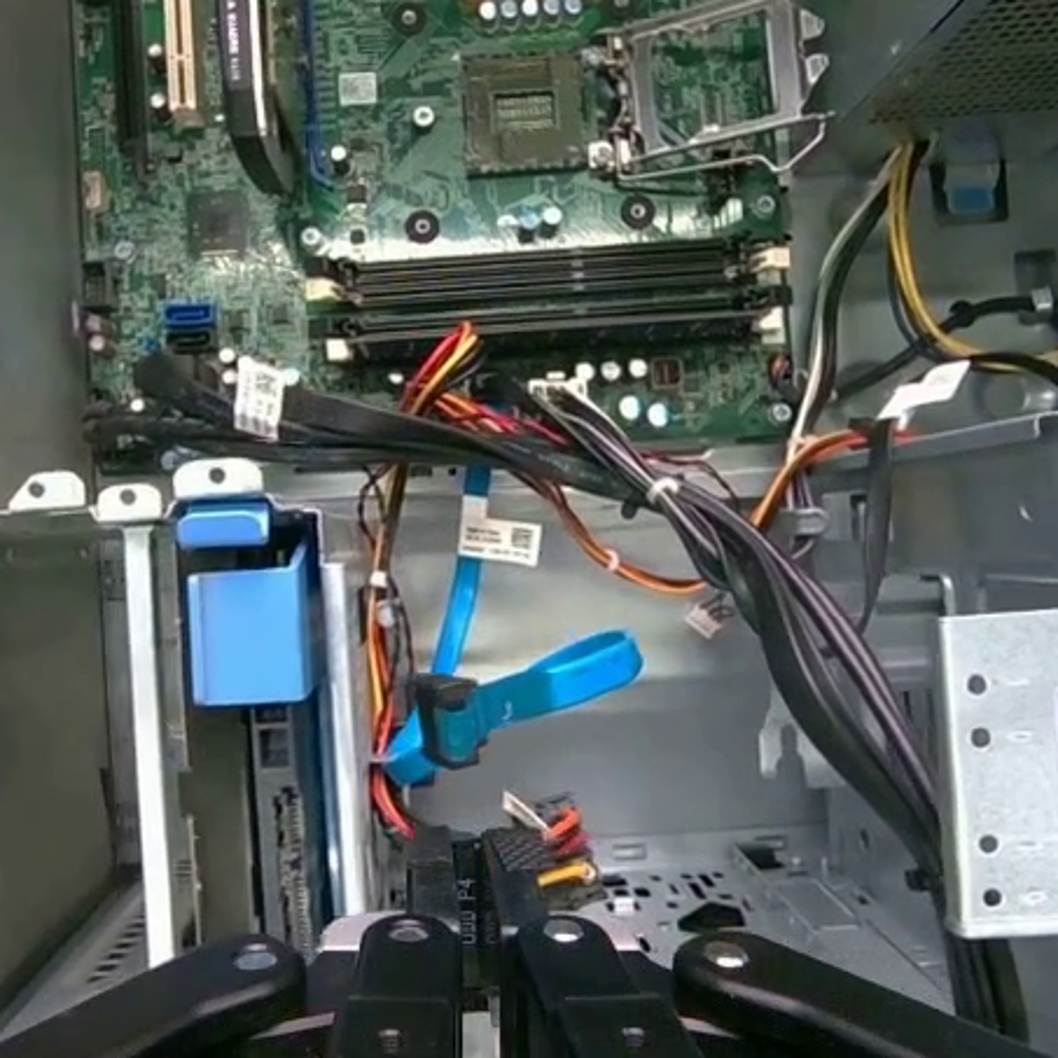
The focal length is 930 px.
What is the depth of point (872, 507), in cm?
24.5
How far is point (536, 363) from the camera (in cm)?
31.4
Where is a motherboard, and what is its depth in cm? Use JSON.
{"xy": [356, 148], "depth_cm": 32.3}
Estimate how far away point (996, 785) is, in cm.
17.2
